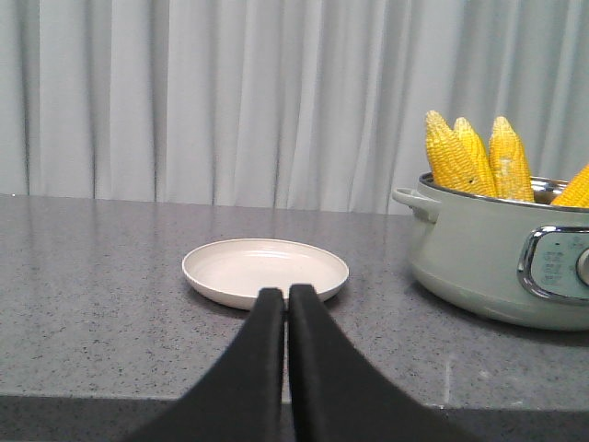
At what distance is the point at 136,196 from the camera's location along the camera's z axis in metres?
0.94

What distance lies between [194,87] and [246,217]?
0.913ft

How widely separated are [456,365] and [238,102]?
0.67 m

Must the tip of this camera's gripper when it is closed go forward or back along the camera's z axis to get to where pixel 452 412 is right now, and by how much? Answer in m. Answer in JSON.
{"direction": "forward", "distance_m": 0.227}

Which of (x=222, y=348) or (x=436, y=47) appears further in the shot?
(x=436, y=47)

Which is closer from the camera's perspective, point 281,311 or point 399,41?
point 281,311

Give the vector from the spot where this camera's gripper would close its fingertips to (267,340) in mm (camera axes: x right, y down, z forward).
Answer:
(-3, -3, -31)

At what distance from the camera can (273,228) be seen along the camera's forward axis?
2.612 ft

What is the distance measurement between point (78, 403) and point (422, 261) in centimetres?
36.8

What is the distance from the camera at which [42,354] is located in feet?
1.25

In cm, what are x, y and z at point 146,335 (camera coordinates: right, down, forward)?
(-12.4, 12.2, 41.8)

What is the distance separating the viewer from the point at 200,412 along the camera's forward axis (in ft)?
0.22

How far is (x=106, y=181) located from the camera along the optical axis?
0.95 meters

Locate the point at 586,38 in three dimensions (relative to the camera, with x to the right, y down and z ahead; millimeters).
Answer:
(611, -329, 922)

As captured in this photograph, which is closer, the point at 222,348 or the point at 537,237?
the point at 222,348

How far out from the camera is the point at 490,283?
45.5 centimetres

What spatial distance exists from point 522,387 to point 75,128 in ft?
2.84

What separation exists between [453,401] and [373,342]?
0.09 metres

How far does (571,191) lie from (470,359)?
10.18 inches

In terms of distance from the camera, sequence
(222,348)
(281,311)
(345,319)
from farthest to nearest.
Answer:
(345,319)
(222,348)
(281,311)

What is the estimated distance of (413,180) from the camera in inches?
37.44

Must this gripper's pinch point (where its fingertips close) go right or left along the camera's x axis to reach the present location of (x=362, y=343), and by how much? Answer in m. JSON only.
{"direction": "right", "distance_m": 0.074}

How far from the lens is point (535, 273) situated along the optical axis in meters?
0.43

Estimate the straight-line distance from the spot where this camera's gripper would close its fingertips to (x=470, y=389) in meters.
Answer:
0.31

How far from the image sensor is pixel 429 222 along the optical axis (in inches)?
20.11

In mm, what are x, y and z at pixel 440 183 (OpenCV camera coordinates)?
(181, -21, 528)

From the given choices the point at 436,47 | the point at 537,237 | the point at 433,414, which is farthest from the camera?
the point at 436,47
